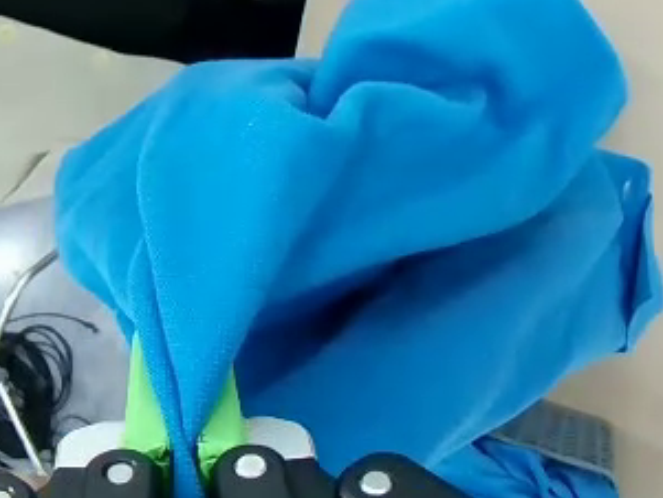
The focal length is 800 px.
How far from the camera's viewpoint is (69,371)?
207.8 centimetres

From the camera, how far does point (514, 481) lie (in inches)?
23.90

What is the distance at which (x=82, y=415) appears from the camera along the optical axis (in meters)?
2.097

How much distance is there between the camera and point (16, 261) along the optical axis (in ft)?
6.789

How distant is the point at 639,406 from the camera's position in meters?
0.708

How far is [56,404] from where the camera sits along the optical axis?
83.51 inches

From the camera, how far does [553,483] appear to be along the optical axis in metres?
0.608

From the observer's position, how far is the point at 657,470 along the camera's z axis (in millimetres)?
711
